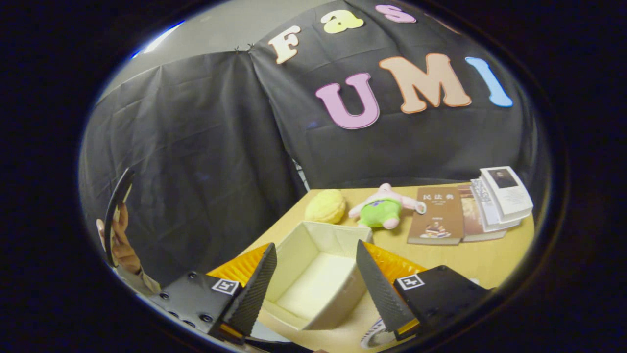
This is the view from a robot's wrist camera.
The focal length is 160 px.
1. Does the point at <375, 140> lie beyond 200 cm of the camera? (yes/no)
no
2. Does the point at <281, 284> lie beyond 20 cm of the camera? (yes/no)
yes
3. Does the point at <285, 199> lie beyond 70 cm of the camera? (yes/no)
yes
4. Does the point at <413, 113> lie beyond 20 cm of the camera? (yes/no)
yes
5. Does the point at <274, 158> lie beyond 240 cm of the camera? (yes/no)
no
6. Does the point at <348, 160> lie beyond 60 cm of the camera? (yes/no)
yes
7. The point at <337, 119>: less than 110 cm from camera? (yes/no)
yes
